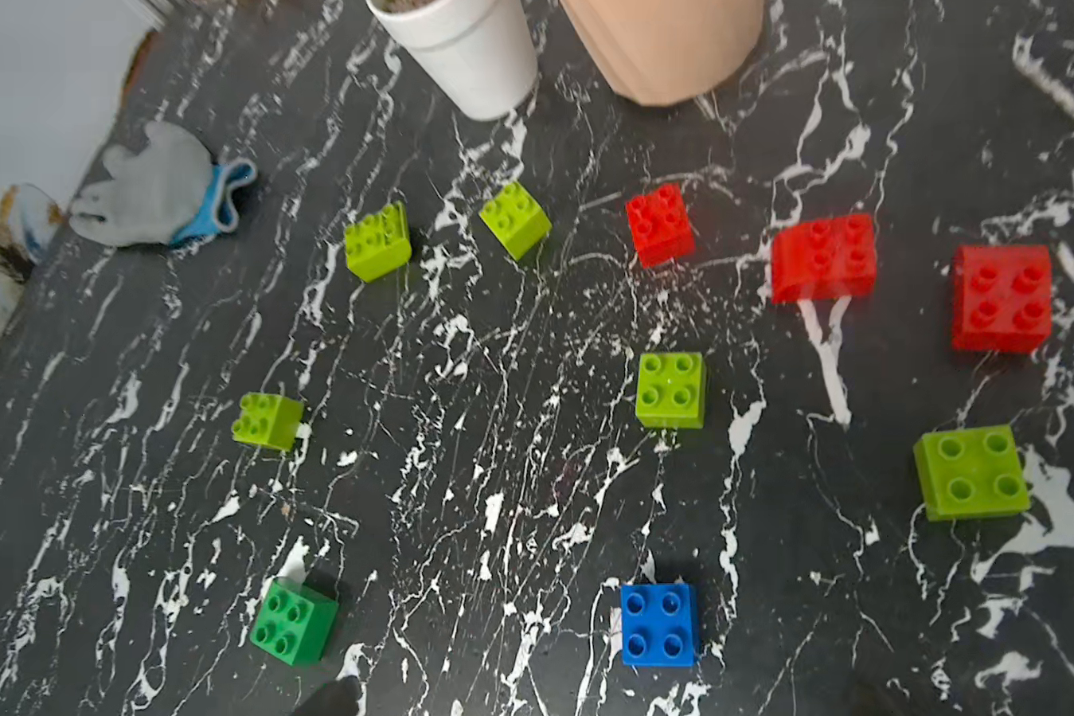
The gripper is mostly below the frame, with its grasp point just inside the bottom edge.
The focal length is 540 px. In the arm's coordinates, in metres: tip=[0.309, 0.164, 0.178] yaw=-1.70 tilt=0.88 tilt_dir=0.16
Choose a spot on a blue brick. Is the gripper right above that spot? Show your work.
Blue brick: pixel (659, 624)
Where the gripper would land: (724, 660)
Offset right in the image ≈ -0.025 m
Offset up in the image ≈ 0.013 m
Image right, in the arm's axes = (cos(yaw), sin(yaw)) = (cos(-1.70), sin(-1.70)) = (-0.129, -0.992)
Image up, in the arm's axes = (-sin(yaw), cos(yaw)) = (0.992, -0.129)
Move = offset right × image right + offset up × image up = -0.025 × (-0.129, -0.992) + 0.013 × (0.992, -0.129) = (0.016, 0.023) m
New position = tip + move = (0.309, 0.164) + (0.016, 0.023) = (0.325, 0.187) m
Distance to move = √(0.016² + 0.023²) = 0.028 m
Lined up (within 0.02 m)? 0.028 ≥ 0.02, so no
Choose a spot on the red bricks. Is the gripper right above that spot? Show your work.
Red bricks: pixel (823, 256)
Where the gripper would land: (724, 660)
Offset right in the image ≈ 0.062 m
Offset up in the image ≈ 0.168 m
Image right, in the arm's axes = (cos(yaw), sin(yaw)) = (cos(-1.70), sin(-1.70)) = (-0.129, -0.992)
Image up, in the arm's axes = (-sin(yaw), cos(yaw)) = (0.992, -0.129)
Move = offset right × image right + offset up × image up = 0.062 × (-0.129, -0.992) + 0.168 × (0.992, -0.129) = (0.159, -0.083) m
New position = tip + move = (0.309, 0.164) + (0.159, -0.083) = (0.468, 0.081) m
Distance to move = √(0.159² + (-0.083)²) = 0.179 m
Lined up (within 0.02 m)? 0.179 ≥ 0.02, so no
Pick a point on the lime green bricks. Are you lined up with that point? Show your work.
Lime green bricks: pixel (671, 388)
Where the gripper would land: (724, 660)
Offset right in the image ≈ -0.015 m
Offset up in the image ≈ 0.115 m
Image right, in the arm's axes = (cos(yaw), sin(yaw)) = (cos(-1.70), sin(-1.70)) = (-0.129, -0.992)
Image up, in the arm's axes = (-sin(yaw), cos(yaw)) = (0.992, -0.129)
Move = offset right × image right + offset up × image up = -0.015 × (-0.129, -0.992) + 0.115 × (0.992, -0.129) = (0.116, 0.000) m
New position = tip + move = (0.309, 0.164) + (0.116, 0.000) = (0.425, 0.164) m
Distance to move = √(0.116² + 0.000²) = 0.116 m
Lined up (within 0.02 m)? 0.116 ≥ 0.02, so no
